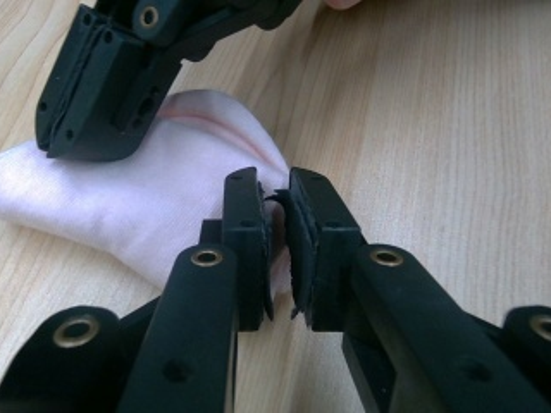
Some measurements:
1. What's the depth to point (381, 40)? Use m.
Looks like 0.17 m.
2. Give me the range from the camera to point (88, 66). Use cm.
9 cm or so.
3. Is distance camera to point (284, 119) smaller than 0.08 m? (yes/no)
No.
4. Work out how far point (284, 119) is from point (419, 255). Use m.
Around 0.07 m, point to point.
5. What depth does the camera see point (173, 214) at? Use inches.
Roughly 4 in.
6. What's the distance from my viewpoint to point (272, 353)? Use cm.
It's roughly 11 cm from the lens.
